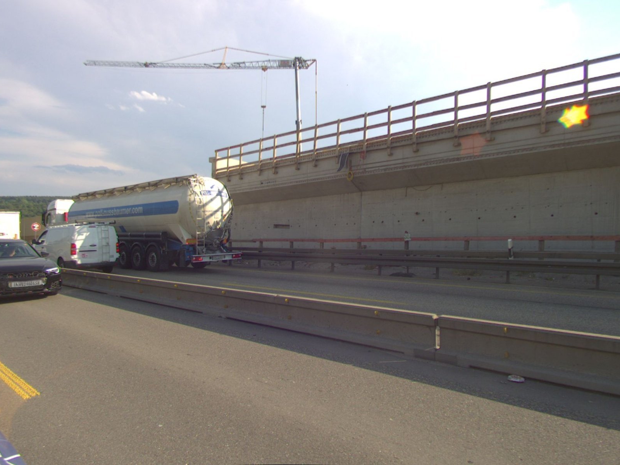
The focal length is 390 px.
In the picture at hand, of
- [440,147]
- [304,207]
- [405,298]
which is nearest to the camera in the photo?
[405,298]

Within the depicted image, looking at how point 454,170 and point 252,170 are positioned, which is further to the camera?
point 252,170

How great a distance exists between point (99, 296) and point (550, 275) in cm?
1285

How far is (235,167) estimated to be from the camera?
880 inches

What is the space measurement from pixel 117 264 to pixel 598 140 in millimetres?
16496

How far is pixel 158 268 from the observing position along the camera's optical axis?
49.7 ft

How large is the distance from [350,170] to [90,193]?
44.0ft

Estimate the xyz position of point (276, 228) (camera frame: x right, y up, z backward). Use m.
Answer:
(-1.98, 0.21, -22.25)

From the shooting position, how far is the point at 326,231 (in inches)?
778

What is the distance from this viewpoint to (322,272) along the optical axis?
15.2 m

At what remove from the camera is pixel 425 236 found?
1662 cm

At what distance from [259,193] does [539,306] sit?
52.3 ft

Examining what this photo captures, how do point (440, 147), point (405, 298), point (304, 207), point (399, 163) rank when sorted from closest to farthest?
point (405, 298)
point (440, 147)
point (399, 163)
point (304, 207)

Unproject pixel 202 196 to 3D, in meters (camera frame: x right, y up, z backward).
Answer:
(-4.01, 1.30, -14.20)

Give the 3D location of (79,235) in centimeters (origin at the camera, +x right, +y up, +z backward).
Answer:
(-817, -9, -1322)

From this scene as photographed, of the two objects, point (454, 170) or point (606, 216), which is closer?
point (606, 216)

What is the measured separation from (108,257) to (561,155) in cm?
1590

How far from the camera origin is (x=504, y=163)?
14072 millimetres

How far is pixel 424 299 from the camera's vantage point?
28.3 ft

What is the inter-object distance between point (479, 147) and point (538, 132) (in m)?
1.81

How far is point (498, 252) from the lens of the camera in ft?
44.1

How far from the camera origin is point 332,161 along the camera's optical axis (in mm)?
18204

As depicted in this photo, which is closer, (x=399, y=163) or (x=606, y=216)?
(x=606, y=216)
